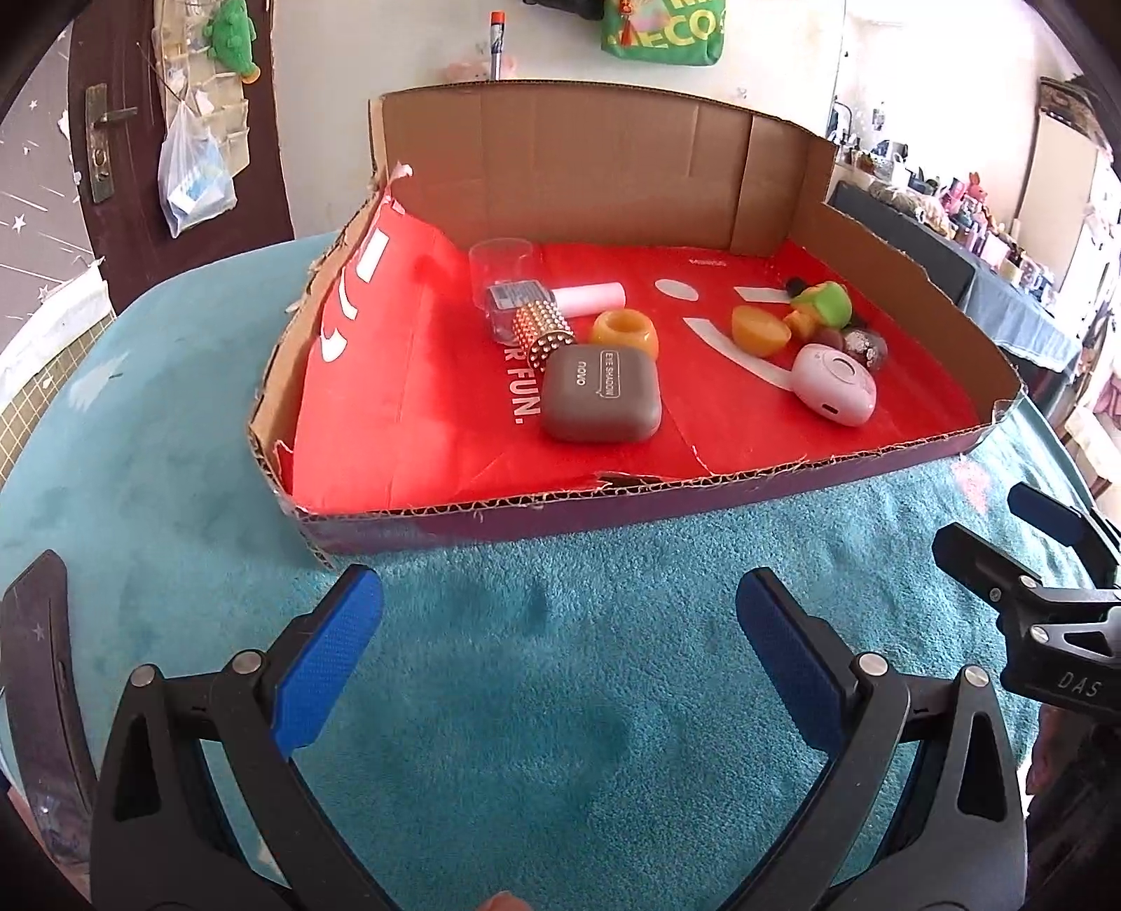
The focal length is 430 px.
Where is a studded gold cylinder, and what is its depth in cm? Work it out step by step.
Location: (543, 330)
Opposite edges: (519, 344), (565, 320)
Size in pixels = √((565 − 519)² + (344 − 320)²) = 52 px
Real size ≈ 2.4 cm
Distance from the camera = focal length × real size / size in pixels = 430 × 2.4 / 52 = 19.8 cm
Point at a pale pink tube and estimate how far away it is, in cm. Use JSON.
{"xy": [589, 298], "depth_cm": 22.9}
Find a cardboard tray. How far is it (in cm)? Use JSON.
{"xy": [551, 162], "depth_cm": 26.8}
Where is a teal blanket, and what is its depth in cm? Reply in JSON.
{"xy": [562, 722], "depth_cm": 10.6}
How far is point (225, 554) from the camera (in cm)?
13.0
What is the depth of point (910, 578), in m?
0.136
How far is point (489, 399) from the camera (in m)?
0.191
